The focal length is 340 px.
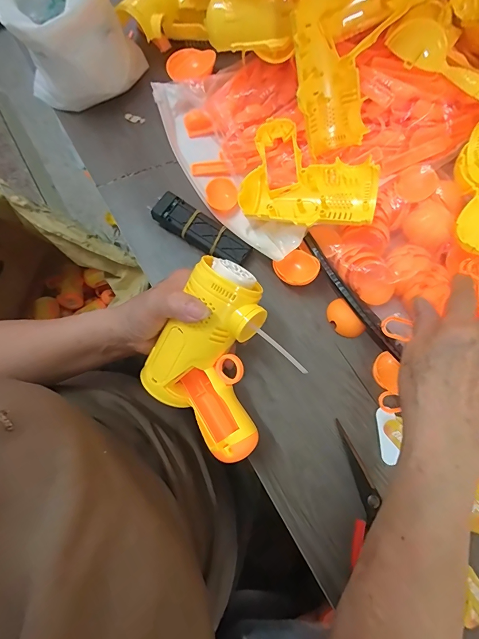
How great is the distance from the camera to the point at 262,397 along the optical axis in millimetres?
332

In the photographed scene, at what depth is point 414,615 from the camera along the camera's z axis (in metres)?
0.201

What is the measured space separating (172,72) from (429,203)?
1.111 ft

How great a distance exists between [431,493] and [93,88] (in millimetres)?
491

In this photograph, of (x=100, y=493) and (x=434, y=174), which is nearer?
(x=100, y=493)

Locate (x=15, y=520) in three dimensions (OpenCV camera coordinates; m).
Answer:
(-0.113, 0.101, 0.170)

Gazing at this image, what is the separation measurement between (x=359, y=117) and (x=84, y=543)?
41.7 cm

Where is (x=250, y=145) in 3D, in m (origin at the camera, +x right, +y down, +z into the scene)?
(0.012, -0.196, 0.381)

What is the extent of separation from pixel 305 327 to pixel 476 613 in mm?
280

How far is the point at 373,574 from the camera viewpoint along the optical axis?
0.226 metres

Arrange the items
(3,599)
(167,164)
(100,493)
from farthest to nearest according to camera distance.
(167,164), (100,493), (3,599)

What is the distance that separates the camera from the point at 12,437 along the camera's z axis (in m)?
0.202

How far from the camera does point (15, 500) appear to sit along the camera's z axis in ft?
0.581

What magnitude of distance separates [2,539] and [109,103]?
1.484ft

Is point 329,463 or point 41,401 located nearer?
point 41,401

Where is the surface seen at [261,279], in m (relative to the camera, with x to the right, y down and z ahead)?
(0.023, -0.041, 0.347)

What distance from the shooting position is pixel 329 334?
35.0 centimetres

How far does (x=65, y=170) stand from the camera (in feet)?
4.003

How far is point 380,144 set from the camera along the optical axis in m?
0.349

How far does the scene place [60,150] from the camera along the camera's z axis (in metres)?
1.174

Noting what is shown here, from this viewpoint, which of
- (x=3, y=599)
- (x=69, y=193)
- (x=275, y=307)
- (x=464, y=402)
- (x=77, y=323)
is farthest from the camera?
(x=69, y=193)

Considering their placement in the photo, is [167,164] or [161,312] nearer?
[161,312]

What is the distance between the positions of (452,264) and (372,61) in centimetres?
21.7
